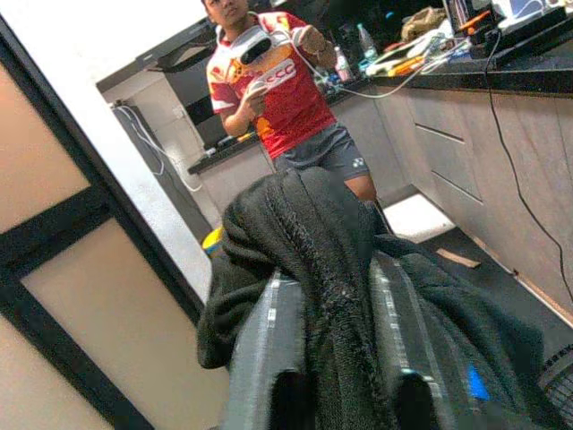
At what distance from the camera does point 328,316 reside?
7.9 cm

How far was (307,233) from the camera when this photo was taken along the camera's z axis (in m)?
0.093

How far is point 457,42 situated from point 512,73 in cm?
48.6

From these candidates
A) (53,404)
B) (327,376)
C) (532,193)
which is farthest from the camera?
(532,193)

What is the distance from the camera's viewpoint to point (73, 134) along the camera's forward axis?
83.8 centimetres

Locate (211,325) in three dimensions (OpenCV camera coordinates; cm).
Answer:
(-2.7, 3.8, 12.6)

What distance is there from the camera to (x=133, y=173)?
3.232 feet

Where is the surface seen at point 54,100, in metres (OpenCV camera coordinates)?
(-0.529, -0.256, 0.816)

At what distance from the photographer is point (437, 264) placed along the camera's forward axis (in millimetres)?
102

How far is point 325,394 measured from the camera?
0.072 metres

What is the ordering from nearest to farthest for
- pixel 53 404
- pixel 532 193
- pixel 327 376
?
pixel 327 376, pixel 53 404, pixel 532 193

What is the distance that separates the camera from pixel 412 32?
5.447 feet

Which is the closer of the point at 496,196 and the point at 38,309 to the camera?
the point at 38,309

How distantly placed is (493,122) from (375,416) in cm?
100.8

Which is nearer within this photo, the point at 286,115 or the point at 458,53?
the point at 458,53

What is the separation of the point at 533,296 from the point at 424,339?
1.285 metres

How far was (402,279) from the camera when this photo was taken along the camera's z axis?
3.33 inches

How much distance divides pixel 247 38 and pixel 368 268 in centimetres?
132.6

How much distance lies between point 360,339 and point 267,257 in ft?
0.124

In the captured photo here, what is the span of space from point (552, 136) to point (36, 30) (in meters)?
1.159

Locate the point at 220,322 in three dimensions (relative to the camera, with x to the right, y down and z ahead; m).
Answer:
(-0.024, 0.037, 0.125)

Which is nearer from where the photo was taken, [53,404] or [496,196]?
[53,404]

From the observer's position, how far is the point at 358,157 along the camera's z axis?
1318 millimetres
